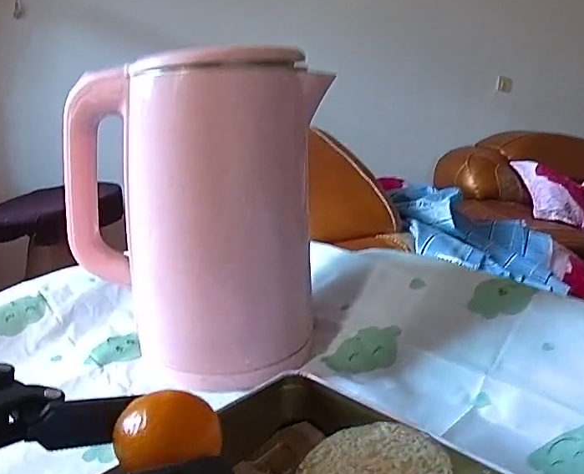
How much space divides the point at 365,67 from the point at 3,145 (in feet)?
5.839

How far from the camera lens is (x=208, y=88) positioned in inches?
11.85

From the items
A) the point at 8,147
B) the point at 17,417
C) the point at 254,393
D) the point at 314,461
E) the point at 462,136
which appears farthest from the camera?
the point at 462,136

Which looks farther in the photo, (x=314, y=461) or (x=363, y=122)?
(x=363, y=122)

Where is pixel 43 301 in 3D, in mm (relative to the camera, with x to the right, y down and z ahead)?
(-235, 47, 443)

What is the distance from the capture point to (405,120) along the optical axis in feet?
8.574

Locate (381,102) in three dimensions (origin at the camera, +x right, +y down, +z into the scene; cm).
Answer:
(43.1, -70.8, 256.3)

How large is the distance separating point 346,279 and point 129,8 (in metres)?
2.224

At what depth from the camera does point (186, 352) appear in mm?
344

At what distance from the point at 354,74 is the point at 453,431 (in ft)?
7.915

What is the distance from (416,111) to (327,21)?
66.9 centimetres

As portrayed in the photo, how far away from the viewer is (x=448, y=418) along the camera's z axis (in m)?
0.306

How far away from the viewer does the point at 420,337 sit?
369 mm

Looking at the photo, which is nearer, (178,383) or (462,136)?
(178,383)

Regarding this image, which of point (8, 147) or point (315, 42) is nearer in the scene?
point (8, 147)

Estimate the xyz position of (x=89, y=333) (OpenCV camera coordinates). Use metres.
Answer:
(-0.181, 0.076, 0.426)

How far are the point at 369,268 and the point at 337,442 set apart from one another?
33.4 cm

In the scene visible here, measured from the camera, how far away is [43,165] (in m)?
2.238

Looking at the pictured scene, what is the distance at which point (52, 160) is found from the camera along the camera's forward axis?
224.7 cm

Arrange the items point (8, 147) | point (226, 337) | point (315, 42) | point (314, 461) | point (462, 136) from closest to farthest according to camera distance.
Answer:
point (314, 461) → point (226, 337) → point (8, 147) → point (315, 42) → point (462, 136)

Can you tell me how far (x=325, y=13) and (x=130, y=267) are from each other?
233.0 cm

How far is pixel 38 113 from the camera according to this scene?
2174 mm

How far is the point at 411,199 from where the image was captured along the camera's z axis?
1.484 meters
